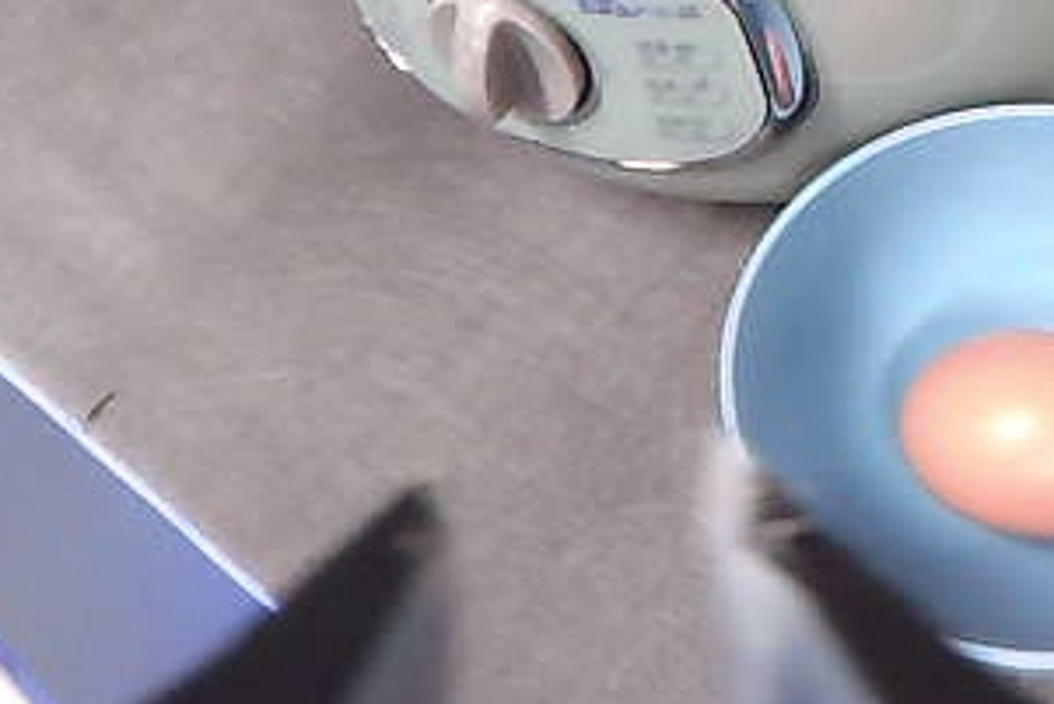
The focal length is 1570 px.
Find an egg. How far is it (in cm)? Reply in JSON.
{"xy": [1045, 432], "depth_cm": 32.1}
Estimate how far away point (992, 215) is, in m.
0.35
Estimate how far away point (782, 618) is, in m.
0.10
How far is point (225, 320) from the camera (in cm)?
42.6
